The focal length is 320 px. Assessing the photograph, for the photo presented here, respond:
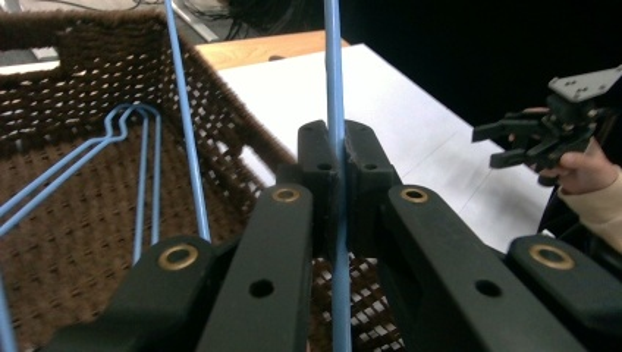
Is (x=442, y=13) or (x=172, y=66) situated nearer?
(x=172, y=66)

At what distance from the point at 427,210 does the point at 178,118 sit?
323 millimetres

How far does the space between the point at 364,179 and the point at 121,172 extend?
11.67 inches

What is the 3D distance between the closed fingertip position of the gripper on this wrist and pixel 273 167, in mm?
156

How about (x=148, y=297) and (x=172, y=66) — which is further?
(x=172, y=66)

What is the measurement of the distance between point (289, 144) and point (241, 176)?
0.482ft

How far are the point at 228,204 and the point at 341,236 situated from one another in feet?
0.798

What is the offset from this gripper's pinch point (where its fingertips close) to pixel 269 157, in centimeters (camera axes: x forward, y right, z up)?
(15.2, -3.9, 1.0)

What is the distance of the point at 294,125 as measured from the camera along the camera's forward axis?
0.456 meters

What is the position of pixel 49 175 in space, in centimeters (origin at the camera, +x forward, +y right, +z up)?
(27.1, -22.5, 0.1)

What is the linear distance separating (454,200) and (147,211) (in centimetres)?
40.7

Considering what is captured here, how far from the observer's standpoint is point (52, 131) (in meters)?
0.303

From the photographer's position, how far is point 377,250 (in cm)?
8.9

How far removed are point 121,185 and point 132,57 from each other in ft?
0.414

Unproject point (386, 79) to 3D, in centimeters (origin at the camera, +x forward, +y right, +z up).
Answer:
(66.1, 15.7, 20.0)

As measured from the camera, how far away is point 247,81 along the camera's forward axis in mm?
487

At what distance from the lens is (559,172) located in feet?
1.510

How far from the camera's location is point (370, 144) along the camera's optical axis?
0.324ft

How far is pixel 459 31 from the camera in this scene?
1.061 metres

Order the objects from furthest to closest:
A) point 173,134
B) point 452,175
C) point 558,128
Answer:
point 452,175 > point 558,128 > point 173,134

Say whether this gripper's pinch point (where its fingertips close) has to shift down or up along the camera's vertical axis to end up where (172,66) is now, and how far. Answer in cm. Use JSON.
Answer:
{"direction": "up", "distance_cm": 10.4}

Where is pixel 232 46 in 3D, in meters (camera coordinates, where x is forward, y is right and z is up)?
(0.580, -0.143, 0.238)

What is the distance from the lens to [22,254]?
23.4cm

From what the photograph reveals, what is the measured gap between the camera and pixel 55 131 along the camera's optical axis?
304mm

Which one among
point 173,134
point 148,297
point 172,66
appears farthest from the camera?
point 173,134

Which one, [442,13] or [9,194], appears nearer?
[9,194]

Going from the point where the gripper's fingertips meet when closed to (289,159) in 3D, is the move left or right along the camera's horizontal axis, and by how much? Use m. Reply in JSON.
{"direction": "left", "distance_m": 0.021}
